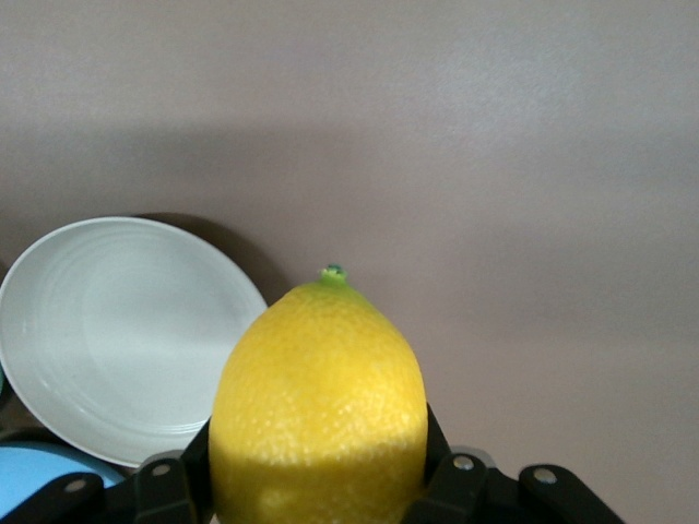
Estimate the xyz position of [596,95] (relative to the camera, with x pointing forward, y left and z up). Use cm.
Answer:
(26.8, -15.7, 10.8)

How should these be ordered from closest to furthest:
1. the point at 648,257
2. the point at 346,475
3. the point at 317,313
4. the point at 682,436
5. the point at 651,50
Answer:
the point at 346,475, the point at 317,313, the point at 651,50, the point at 648,257, the point at 682,436

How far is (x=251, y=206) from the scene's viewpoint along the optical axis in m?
0.296

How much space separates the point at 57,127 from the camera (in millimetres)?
281

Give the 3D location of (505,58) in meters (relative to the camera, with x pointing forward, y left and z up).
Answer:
(0.263, -0.096, 0.129)

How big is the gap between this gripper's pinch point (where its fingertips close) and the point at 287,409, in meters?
0.061

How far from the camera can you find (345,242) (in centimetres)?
30.2

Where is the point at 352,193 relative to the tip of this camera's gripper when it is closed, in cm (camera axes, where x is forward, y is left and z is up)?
(12.7, -1.1, 10.8)

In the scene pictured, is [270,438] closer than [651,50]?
Yes

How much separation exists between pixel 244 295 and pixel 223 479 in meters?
0.202

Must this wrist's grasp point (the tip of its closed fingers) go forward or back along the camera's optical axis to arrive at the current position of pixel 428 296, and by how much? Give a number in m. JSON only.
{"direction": "forward", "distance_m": 0.150}

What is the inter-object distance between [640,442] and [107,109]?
48.3cm

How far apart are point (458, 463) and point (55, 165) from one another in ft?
1.041

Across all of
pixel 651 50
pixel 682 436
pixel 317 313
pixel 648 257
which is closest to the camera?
pixel 317 313

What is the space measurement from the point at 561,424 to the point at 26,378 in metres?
0.423

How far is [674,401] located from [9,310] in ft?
1.686

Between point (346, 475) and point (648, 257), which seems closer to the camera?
point (346, 475)

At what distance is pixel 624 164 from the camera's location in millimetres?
281

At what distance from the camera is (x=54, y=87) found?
0.273 metres

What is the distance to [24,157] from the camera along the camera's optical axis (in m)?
0.288

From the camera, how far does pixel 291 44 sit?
0.861ft

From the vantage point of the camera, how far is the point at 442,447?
0.122 meters

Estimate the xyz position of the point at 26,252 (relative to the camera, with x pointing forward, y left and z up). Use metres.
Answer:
(0.285, 0.222, 0.008)

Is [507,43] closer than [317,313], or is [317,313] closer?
[317,313]

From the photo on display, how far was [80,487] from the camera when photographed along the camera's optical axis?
101mm

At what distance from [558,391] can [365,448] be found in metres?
0.290

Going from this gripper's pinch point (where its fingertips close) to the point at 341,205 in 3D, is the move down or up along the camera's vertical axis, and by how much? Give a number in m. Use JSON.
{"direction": "up", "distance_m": 0.100}
